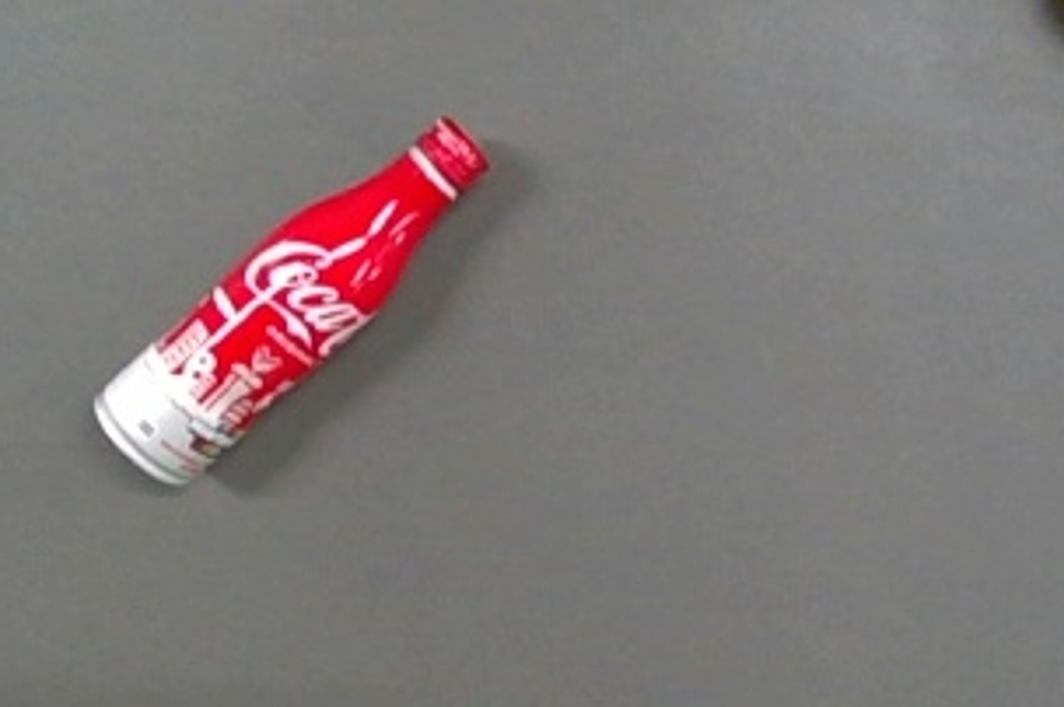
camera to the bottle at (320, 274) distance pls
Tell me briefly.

The bottle at (320, 274) appears at a camera distance of 52.5 centimetres.

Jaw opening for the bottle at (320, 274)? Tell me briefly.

The bottle at (320, 274) is roughly 4.9 centimetres across.

